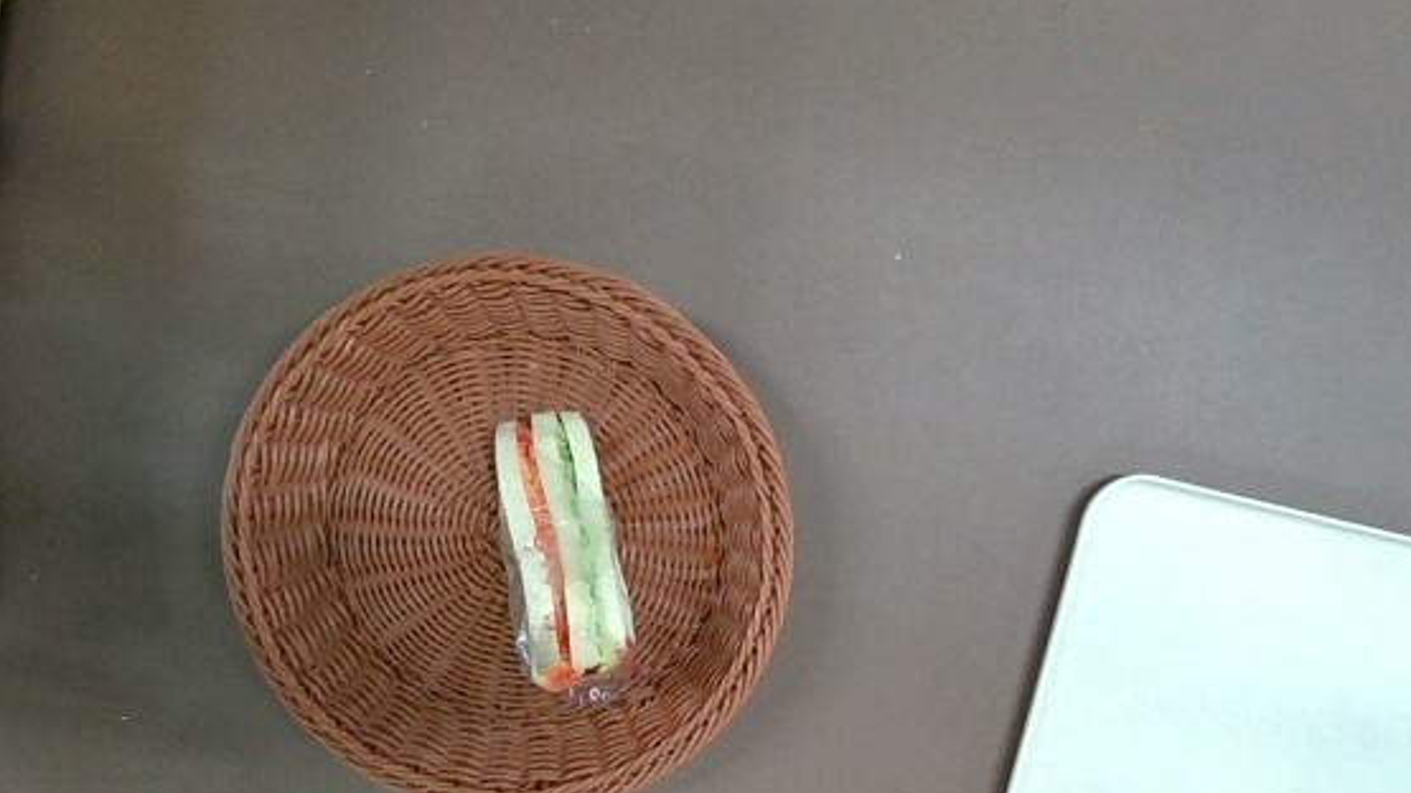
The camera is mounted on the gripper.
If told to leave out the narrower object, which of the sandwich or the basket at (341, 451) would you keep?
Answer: the basket
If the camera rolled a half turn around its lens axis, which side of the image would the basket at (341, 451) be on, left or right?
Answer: right
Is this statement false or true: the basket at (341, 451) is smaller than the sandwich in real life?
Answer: false
